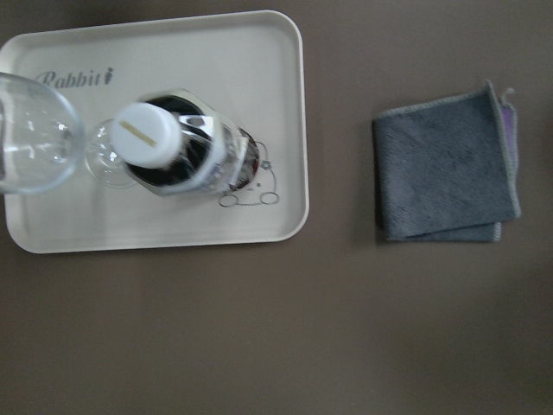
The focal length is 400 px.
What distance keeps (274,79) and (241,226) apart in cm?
14.9

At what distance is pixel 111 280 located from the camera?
1.357 feet

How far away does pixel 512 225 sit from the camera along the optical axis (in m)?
0.384

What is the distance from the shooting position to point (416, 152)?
376 mm

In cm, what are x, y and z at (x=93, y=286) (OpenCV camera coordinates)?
(-19.1, 8.3, 41.5)

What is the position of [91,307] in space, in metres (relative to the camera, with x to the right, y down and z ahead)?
(-0.194, 0.105, 0.416)

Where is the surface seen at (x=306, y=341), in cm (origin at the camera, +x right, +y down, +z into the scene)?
(2.9, 13.7, 40.3)

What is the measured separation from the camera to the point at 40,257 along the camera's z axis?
0.417m

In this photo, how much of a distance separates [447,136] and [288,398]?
0.302m

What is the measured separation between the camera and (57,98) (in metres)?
0.262

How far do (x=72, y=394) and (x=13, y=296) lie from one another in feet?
0.396

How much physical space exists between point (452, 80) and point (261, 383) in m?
0.353

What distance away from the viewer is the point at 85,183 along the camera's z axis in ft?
1.340

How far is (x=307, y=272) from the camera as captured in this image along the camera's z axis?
0.399 m

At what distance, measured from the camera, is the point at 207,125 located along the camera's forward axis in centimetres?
21.7

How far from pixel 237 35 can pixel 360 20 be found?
12.0cm

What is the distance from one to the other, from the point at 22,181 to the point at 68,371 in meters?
0.264

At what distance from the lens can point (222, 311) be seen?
16.04 inches
